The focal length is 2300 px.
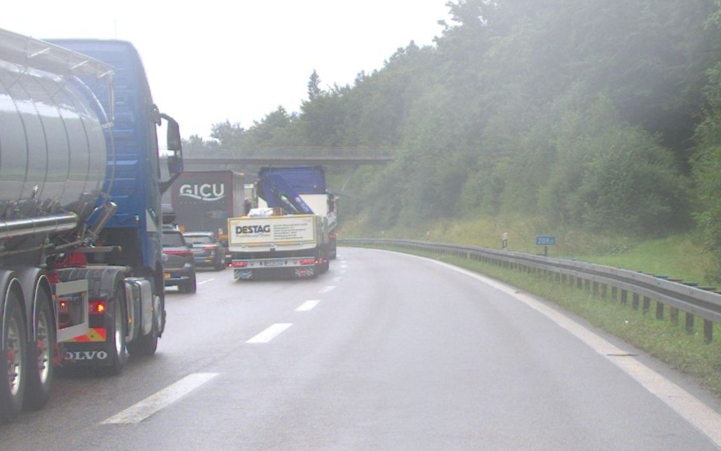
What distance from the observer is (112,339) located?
74.6ft

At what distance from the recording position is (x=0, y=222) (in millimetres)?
18223

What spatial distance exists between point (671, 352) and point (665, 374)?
296 centimetres

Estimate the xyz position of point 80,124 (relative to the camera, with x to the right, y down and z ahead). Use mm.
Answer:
(-2657, -947, 21985)

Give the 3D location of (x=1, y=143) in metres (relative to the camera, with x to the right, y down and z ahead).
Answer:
(-2.78, -0.63, 17.90)

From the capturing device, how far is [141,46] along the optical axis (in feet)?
86.7

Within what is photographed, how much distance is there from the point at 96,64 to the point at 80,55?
702 millimetres

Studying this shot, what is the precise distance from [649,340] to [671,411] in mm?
10802

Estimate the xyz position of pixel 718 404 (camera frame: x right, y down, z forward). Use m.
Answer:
(2.91, 1.45, 18.55)

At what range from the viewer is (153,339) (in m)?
22.8

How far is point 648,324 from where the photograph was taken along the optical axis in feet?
104

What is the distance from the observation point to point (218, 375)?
22591 millimetres

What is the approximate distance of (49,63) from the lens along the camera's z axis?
2206 centimetres

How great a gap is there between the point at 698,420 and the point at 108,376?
24.6 ft

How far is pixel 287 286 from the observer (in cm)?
6729

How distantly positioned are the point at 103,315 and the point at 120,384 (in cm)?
158

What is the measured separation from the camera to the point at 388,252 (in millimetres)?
67290
